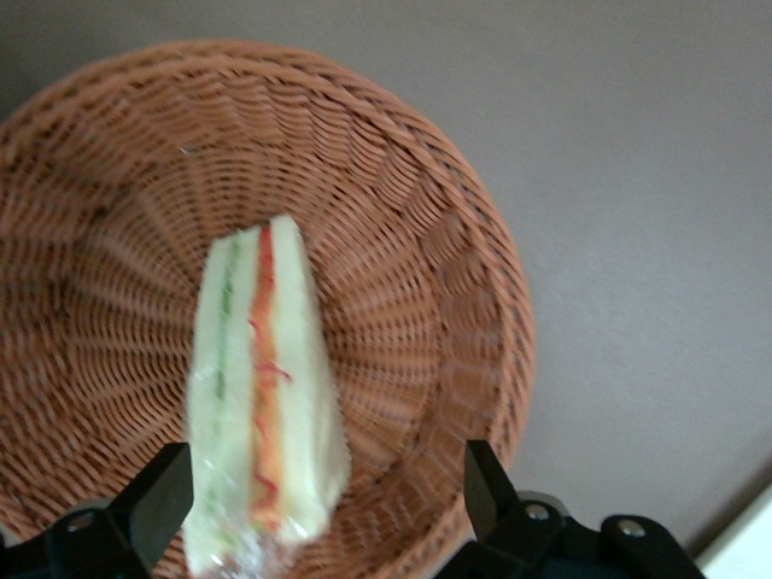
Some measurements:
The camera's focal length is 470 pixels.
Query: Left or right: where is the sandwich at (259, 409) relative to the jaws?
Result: left
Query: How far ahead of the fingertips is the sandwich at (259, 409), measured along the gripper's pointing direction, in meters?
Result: 0.017
